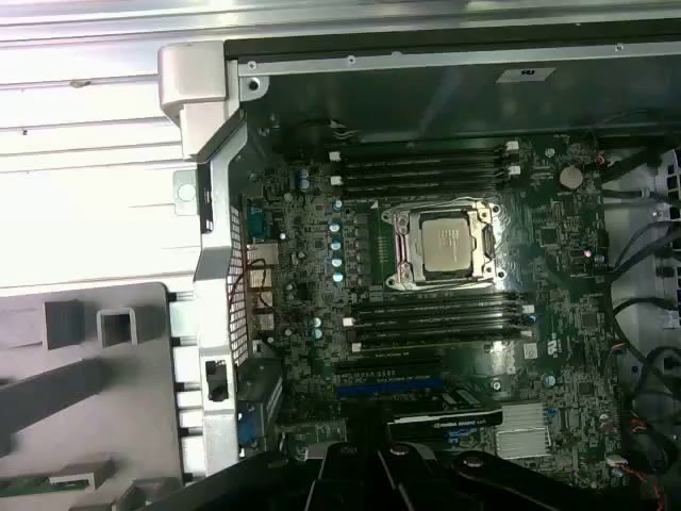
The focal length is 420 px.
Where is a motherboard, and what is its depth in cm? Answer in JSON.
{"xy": [427, 279], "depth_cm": 35.3}
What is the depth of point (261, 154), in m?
0.282
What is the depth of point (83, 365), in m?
0.343
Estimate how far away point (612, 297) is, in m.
0.363
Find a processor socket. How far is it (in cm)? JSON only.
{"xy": [443, 238], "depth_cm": 35.2}
